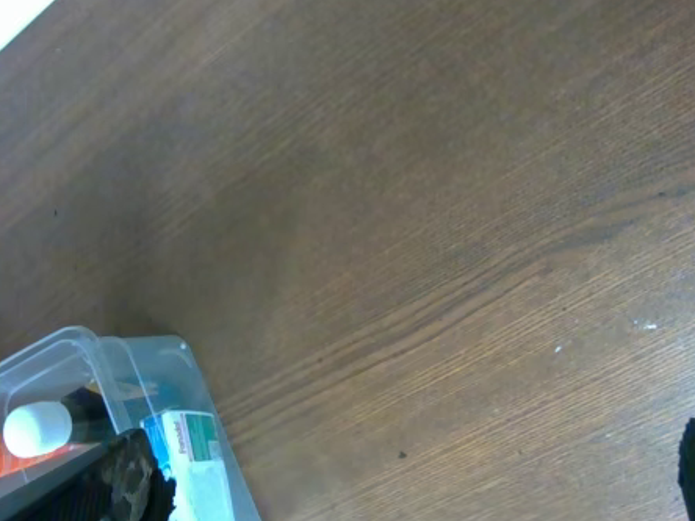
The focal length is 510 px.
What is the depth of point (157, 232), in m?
0.409
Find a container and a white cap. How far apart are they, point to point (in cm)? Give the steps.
Container: pixel (143, 373), depth ~ 33.5 cm
White cap: pixel (38, 421), depth ~ 29.2 cm
Gap in the image plane ~ 4.5 cm
Depth gap = 33.5 - 29.2 = 4.3 cm
Straight-line distance = sqrt(gap in the image plane**2 + depth gap**2) = sqrt(4.5**2 + 4.3**2) = 6.2 cm
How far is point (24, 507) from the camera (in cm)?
6.5
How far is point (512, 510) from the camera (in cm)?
33.0
